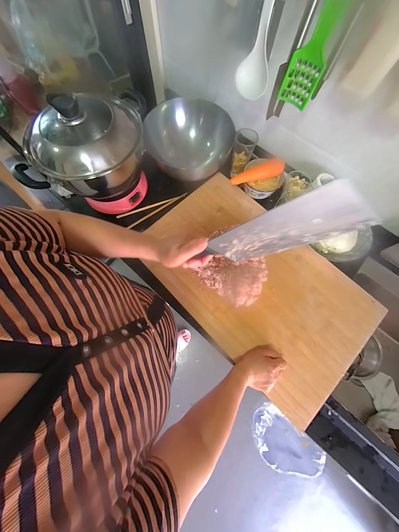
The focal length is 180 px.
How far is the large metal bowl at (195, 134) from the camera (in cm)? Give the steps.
Endpoints: (143, 136), (235, 136)
Physical span ≈ 27.8 cm
Span in pixels = 235 - 143 = 92 px
Depth = focal length · physical span / span in pixels = 180 · 27.8 / 92 = 54.4 cm
